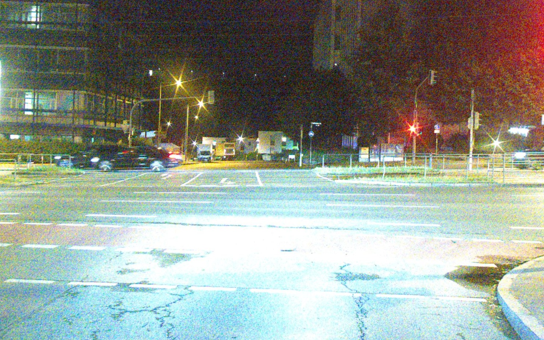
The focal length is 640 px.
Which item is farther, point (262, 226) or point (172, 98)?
point (172, 98)

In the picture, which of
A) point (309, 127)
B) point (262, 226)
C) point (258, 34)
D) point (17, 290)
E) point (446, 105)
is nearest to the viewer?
point (17, 290)

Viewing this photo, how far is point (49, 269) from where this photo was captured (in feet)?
25.8

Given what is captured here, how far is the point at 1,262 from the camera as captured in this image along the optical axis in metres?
8.25

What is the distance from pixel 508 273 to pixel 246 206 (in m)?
8.89

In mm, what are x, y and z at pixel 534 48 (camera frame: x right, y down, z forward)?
(20655, -9066, 48987)

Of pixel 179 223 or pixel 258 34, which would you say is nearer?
pixel 179 223

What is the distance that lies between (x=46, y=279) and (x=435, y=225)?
8216 millimetres

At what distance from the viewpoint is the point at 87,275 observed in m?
7.49

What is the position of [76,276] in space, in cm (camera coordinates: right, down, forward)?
(-225, 116, 747)

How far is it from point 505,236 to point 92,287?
7947 millimetres

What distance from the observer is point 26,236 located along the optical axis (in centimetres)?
1061

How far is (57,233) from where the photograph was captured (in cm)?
1101

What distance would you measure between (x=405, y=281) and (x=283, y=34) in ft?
79.5

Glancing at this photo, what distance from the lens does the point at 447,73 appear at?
175 feet

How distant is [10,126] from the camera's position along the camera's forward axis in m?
59.6

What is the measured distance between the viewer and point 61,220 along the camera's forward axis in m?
13.1

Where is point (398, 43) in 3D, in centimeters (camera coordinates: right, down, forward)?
(1258, -1205, 6272)

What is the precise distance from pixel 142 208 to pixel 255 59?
16.7 meters

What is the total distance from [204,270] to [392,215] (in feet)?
25.0

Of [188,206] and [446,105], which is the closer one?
[188,206]

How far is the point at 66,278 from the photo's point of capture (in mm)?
7418

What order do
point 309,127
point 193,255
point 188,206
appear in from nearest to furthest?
point 193,255, point 188,206, point 309,127
